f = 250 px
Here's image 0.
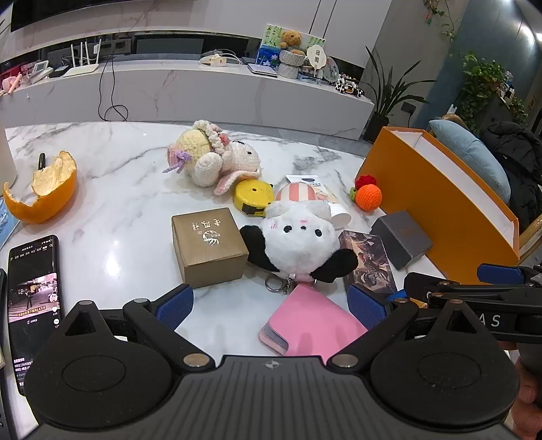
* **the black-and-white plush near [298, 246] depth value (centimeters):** 21.1
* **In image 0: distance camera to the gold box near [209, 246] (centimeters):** 20.7
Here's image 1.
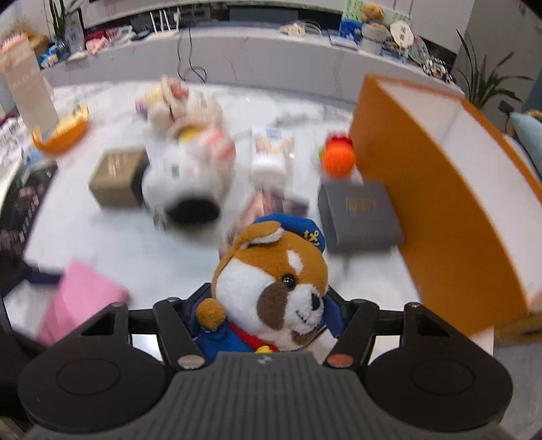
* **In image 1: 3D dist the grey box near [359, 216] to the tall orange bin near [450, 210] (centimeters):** 8.8
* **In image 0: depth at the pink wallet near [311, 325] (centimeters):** 20.5
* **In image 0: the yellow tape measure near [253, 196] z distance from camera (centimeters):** 30.2
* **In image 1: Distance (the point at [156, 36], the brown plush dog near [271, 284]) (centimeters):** 162.4
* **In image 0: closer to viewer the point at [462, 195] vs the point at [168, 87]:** point at [462, 195]
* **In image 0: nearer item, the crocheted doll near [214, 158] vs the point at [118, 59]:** crocheted doll near [214, 158]
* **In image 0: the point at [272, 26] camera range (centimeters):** 111.9
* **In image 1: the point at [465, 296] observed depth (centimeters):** 15.5
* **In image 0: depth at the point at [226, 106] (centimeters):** 123.5
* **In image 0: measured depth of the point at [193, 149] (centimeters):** 27.1
